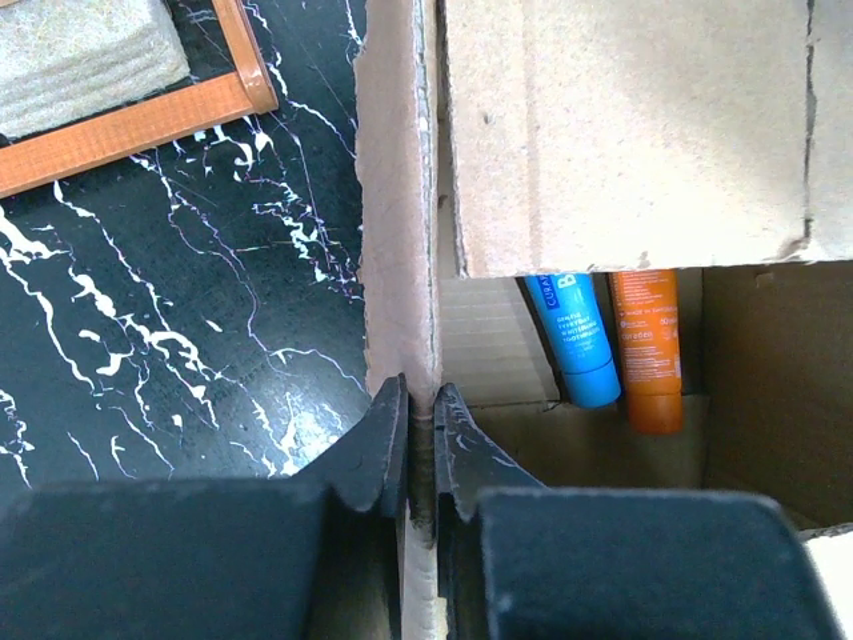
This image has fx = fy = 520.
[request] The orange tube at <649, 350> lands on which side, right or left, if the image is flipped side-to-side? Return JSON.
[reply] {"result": "left"}
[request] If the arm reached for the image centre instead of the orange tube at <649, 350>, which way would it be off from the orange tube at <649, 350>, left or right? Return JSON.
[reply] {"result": "left"}
